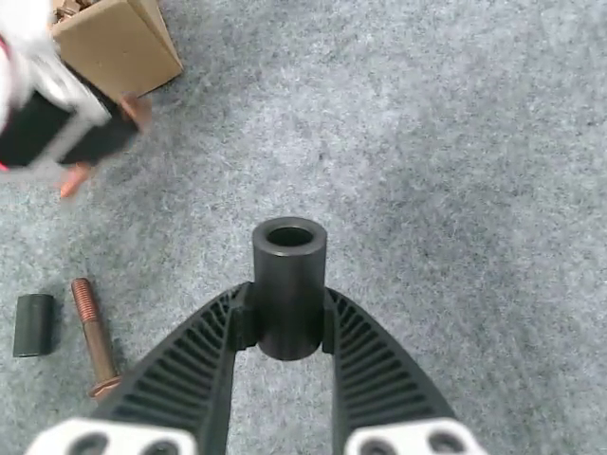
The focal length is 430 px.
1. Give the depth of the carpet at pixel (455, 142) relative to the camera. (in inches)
9.5 in
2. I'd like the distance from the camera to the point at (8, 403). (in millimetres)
245 mm
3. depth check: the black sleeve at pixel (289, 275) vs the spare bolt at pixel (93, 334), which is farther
the spare bolt
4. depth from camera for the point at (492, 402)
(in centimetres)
20.4 cm
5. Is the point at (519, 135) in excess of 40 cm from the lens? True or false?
false
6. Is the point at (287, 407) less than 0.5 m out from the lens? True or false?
true
